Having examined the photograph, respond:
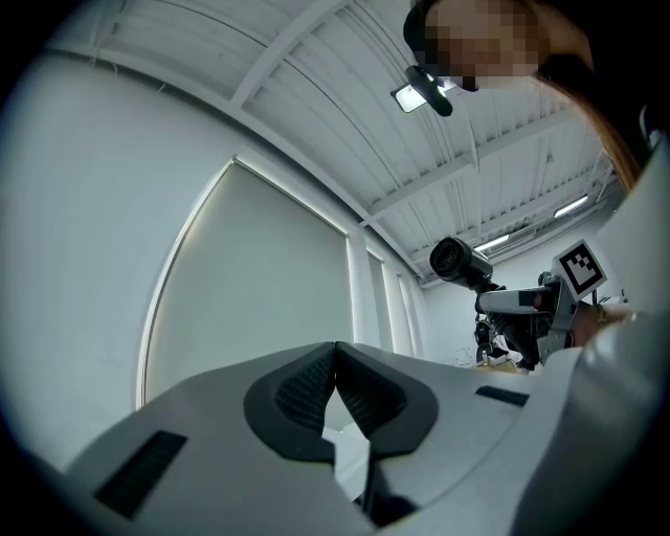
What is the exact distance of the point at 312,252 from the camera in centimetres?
155.6

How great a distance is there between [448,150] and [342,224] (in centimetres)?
165.9

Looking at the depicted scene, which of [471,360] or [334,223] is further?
[471,360]

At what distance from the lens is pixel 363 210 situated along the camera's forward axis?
2.028m

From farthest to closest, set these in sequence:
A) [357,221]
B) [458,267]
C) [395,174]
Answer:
[357,221], [395,174], [458,267]

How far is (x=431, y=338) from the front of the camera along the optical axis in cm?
382.9

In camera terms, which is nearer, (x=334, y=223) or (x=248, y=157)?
(x=248, y=157)

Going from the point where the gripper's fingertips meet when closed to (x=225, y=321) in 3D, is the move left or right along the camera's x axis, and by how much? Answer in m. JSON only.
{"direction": "left", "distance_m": 0.624}

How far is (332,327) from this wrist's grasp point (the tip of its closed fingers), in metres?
1.381

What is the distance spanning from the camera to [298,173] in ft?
4.975

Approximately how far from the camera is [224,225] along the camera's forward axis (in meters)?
0.939

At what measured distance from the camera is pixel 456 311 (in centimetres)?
365.7

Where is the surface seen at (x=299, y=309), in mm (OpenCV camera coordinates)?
(-278, 332, 1198)

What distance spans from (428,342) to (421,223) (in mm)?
3094

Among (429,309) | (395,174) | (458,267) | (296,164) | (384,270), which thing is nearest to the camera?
(458,267)

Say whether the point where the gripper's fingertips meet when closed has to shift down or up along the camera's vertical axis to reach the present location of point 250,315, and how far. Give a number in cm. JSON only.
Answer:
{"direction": "down", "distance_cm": 24.8}

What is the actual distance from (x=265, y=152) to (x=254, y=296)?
1310mm

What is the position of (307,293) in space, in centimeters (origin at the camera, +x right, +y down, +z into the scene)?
(-23.9, 22.6, 131.7)

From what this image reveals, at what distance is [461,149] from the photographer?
53.52 inches

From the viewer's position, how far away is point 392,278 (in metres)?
2.792

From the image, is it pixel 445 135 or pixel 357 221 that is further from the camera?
pixel 357 221

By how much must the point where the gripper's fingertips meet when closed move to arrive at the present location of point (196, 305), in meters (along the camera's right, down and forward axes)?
(-0.744, 0.149, 0.556)

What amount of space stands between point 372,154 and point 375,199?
68.3cm

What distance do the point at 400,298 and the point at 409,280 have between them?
1.254 m

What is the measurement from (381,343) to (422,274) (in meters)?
2.812

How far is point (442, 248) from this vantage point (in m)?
0.224

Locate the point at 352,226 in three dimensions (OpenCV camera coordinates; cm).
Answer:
(23.1, -55.4, 211.6)
